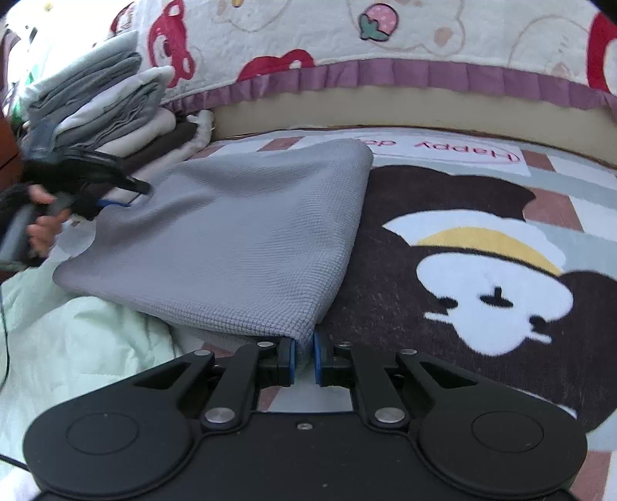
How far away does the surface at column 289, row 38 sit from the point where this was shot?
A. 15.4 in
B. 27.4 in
A. 15.4 in
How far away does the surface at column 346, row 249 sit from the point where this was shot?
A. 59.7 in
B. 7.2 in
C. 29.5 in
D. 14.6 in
B. 7.2 in
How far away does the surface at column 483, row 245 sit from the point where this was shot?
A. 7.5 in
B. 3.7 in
A. 7.5 in
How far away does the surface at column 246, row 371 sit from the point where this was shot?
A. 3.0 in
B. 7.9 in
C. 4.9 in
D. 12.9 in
A. 3.0 in
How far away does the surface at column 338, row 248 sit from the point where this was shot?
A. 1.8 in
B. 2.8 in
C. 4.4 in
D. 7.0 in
D. 7.0 in
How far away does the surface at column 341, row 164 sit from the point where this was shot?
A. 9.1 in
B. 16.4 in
A. 9.1 in
